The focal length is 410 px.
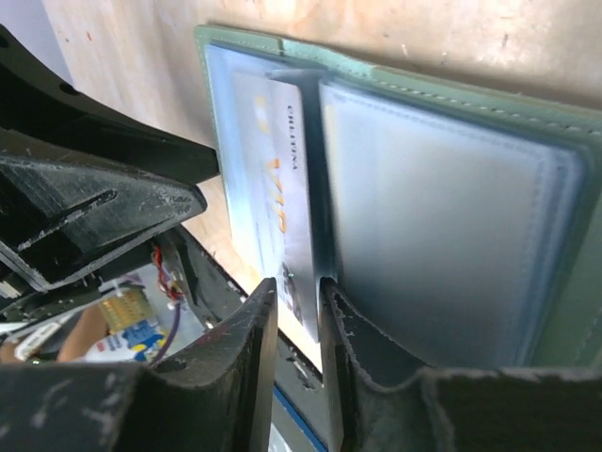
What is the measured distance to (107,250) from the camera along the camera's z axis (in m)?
0.18

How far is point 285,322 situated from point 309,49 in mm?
146

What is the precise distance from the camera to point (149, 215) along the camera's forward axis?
17.2cm

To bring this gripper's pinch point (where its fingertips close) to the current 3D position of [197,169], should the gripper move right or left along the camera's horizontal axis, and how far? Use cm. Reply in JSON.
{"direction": "left", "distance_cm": 4.9}

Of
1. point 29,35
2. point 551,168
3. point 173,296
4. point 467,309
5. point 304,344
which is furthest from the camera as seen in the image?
point 29,35

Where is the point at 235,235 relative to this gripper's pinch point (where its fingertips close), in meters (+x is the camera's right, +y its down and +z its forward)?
(-0.030, -0.017, 0.045)

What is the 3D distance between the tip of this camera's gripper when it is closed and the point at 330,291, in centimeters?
2.4

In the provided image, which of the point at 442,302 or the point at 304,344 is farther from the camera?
the point at 304,344

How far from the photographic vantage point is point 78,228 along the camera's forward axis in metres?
0.18

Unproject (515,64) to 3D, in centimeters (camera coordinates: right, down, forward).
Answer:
(3.7, -2.8, 7.0)

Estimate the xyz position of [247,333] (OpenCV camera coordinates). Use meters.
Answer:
(-0.012, 0.025, 0.095)

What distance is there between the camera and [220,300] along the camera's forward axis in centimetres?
31.6

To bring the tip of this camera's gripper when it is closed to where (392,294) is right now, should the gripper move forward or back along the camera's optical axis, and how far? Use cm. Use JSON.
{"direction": "back", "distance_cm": 4.0}

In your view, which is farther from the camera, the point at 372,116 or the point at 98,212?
the point at 98,212

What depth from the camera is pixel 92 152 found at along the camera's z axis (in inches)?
7.69

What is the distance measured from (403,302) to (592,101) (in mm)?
62

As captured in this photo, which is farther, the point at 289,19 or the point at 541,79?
the point at 289,19

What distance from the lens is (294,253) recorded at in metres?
0.14

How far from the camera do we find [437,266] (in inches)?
3.59

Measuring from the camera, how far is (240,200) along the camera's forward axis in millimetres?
173

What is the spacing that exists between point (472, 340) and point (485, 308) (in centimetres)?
1.1

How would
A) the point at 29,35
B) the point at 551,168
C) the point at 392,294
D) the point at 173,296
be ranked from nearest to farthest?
1. the point at 551,168
2. the point at 392,294
3. the point at 173,296
4. the point at 29,35

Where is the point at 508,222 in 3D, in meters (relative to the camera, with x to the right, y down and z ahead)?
(0.037, -0.001, 0.072)

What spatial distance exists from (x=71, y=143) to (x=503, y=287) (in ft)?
0.64

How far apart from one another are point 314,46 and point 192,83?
0.345 feet

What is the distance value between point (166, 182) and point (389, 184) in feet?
0.34

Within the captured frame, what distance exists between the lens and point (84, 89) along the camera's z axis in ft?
1.56
